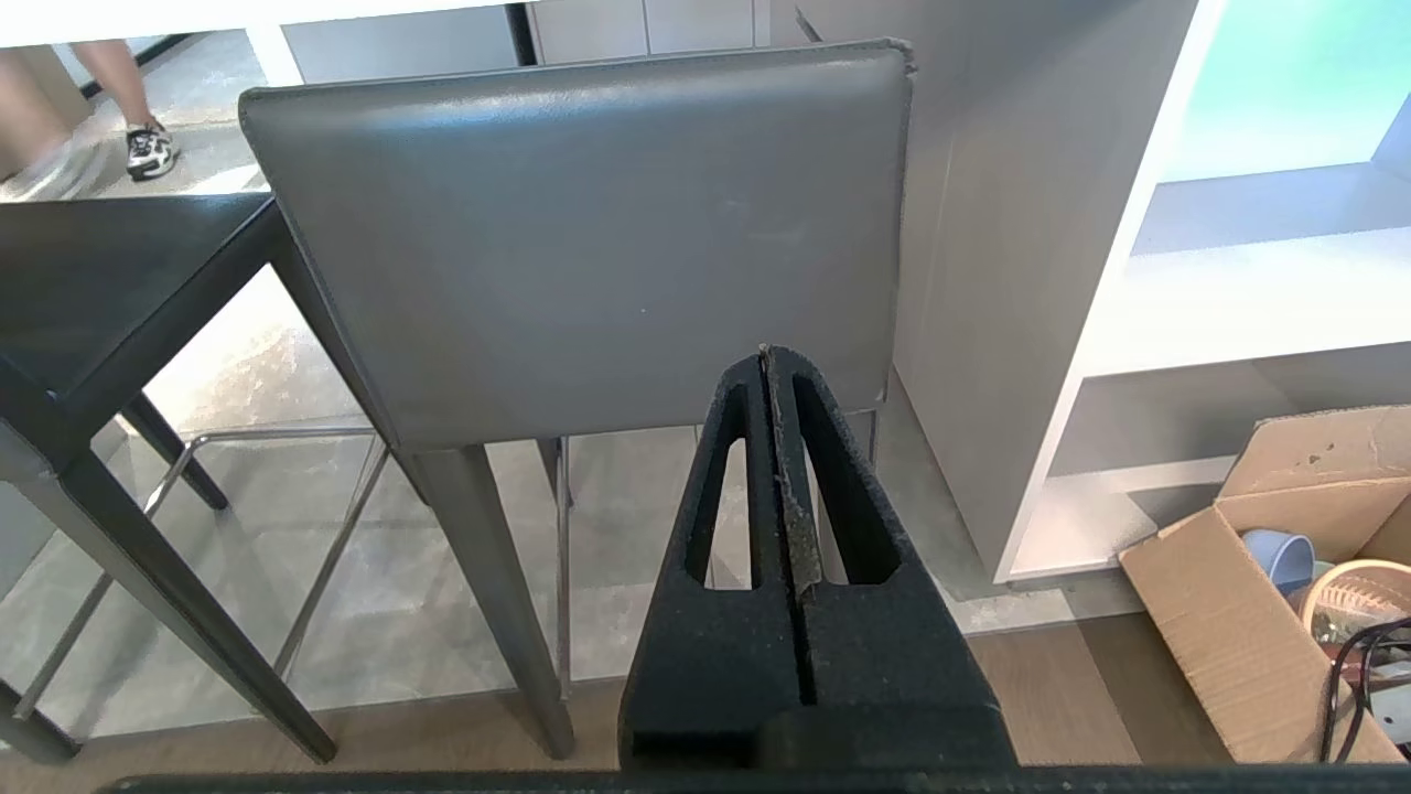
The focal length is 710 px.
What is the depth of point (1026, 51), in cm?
64.4
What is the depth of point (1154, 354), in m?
0.654
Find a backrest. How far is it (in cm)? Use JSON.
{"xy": [575, 227], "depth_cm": 41.5}
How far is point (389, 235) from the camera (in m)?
0.411
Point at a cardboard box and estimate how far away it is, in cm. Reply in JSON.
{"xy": [1320, 475], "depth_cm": 78.8}
